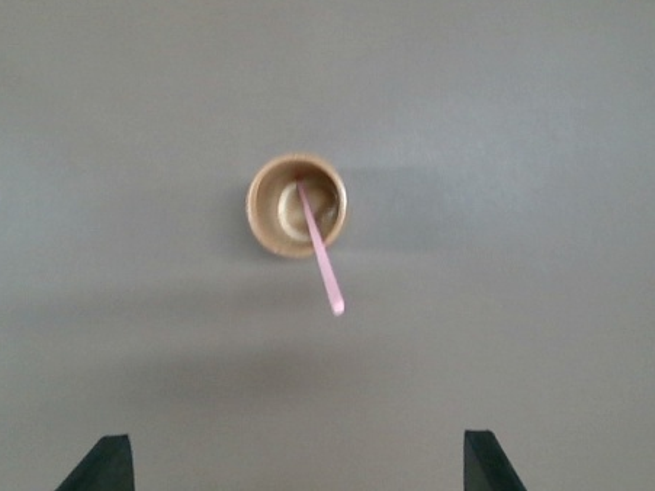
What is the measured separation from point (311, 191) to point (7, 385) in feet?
1.266

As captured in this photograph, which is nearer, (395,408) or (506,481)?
(506,481)

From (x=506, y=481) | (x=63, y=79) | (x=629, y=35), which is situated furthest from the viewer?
(x=63, y=79)

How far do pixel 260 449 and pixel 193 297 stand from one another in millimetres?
174

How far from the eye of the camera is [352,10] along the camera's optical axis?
563 millimetres

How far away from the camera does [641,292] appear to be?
1.831 feet

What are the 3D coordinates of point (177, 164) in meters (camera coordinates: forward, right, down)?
(0.581, -0.154, -0.083)

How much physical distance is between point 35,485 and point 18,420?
0.073 m

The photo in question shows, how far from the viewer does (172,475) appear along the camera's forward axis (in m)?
0.598

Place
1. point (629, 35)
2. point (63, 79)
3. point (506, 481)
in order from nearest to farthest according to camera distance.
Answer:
point (506, 481)
point (629, 35)
point (63, 79)

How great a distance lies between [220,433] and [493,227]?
0.354 metres

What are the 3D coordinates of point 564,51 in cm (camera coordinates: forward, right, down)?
(55.2, 23.6, -19.4)

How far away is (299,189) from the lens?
0.555 metres

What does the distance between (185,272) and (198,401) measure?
0.447 ft

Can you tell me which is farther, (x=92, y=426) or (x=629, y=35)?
(x=92, y=426)

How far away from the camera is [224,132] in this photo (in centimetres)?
57.7

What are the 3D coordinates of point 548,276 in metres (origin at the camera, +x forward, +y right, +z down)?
(0.563, 0.223, 0.032)

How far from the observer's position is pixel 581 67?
0.551 meters

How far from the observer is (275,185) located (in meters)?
0.525

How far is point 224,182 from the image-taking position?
0.579m

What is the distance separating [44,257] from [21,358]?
0.110 m

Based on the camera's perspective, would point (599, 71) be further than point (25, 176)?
No

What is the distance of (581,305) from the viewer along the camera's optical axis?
22.15 inches
